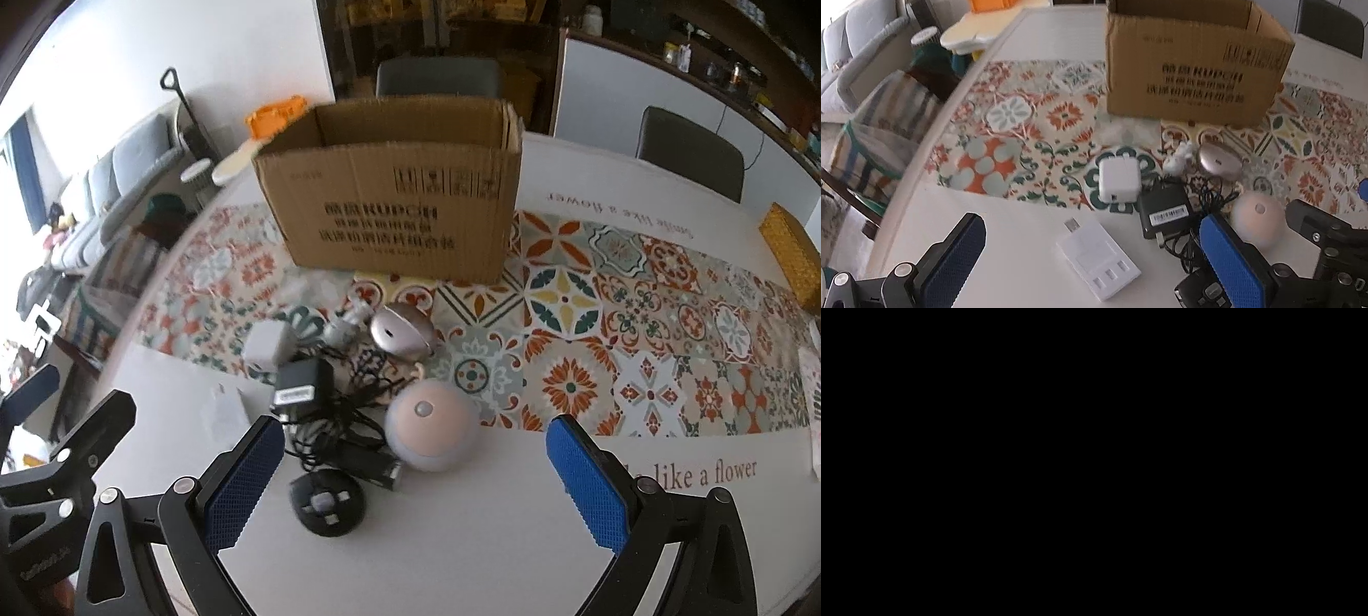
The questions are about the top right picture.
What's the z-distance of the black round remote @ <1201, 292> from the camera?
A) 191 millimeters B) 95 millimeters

A)

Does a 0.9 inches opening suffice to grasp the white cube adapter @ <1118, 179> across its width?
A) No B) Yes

A)

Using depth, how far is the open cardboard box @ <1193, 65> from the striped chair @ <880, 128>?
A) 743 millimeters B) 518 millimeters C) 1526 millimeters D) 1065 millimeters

B)

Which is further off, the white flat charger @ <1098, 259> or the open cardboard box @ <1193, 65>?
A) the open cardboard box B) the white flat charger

A)

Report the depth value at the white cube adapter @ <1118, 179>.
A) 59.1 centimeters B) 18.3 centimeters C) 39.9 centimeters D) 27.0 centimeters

D)

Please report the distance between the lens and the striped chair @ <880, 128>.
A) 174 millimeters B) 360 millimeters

B)

